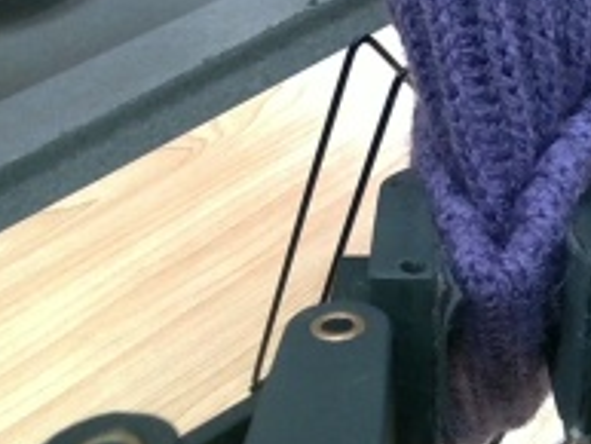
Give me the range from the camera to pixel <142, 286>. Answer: 0.414 m.
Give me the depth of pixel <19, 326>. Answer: 0.414 m.
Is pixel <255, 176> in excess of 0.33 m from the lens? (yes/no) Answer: Yes.
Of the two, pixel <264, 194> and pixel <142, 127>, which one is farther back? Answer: Pixel <142, 127>.
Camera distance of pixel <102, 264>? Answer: 0.430 m.
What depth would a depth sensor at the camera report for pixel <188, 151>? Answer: 0.480 m.
